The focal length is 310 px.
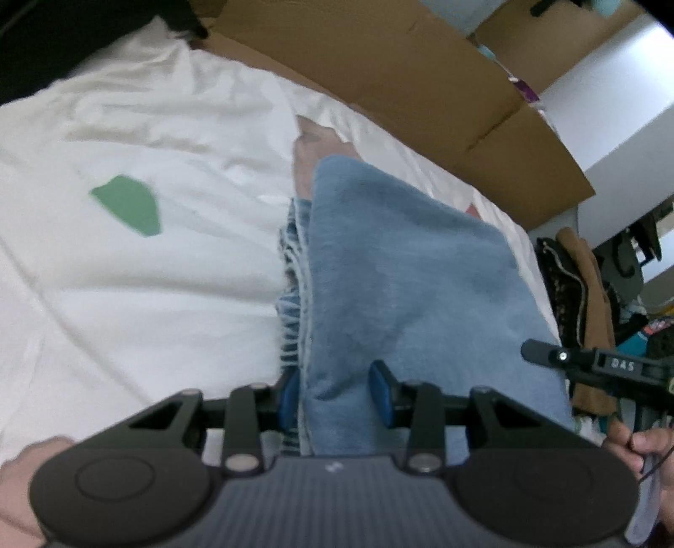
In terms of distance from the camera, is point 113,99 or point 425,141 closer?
point 113,99

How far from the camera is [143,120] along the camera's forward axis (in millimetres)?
189

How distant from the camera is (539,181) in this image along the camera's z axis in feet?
1.610

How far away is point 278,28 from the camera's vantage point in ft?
1.181

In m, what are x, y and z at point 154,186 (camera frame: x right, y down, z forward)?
(-0.128, -0.073, 0.178)

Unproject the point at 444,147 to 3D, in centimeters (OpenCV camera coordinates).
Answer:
(18.3, -26.1, 49.5)

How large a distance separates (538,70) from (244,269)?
910mm

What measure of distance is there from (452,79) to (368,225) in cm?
40.4

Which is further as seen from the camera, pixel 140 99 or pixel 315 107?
pixel 315 107

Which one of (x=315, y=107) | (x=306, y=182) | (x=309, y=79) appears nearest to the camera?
(x=306, y=182)

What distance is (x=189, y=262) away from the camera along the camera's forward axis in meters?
0.176

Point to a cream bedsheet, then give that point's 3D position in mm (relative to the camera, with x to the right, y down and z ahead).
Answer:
[148, 274], at (-112, -11, 157)

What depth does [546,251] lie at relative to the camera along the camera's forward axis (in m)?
0.514

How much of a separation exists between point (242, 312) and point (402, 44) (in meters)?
0.464

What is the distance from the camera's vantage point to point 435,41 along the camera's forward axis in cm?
35.2

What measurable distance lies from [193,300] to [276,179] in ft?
0.430

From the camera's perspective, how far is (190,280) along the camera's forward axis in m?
0.173

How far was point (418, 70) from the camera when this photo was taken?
39.7 centimetres

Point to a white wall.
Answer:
(624, 114)
